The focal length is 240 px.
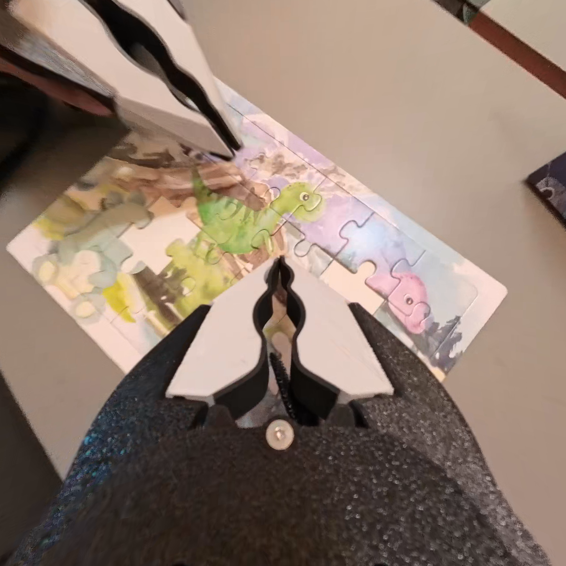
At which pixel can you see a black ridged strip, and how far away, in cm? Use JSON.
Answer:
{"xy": [283, 379], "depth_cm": 15.9}

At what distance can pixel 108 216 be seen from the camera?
0.187 m

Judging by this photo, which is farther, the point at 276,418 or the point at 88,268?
the point at 88,268

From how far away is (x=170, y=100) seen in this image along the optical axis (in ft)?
0.424

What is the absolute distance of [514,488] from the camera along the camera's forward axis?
0.144 meters

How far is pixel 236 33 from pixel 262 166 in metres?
0.137

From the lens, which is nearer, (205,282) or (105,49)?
(105,49)

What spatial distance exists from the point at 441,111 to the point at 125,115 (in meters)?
0.227

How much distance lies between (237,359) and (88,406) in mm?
161

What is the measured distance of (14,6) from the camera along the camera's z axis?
0.320 feet

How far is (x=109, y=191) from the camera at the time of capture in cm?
19.1

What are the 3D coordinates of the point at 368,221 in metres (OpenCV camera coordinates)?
(0.064, -0.046, 0.178)

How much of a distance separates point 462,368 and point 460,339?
0.062 ft

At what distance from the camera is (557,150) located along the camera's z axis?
18.1cm

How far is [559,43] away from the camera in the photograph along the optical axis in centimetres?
19.7

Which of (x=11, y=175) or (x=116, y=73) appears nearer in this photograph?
(x=116, y=73)

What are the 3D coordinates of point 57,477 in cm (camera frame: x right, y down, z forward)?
(-14.6, 12.5, 15.3)

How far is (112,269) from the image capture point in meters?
0.179
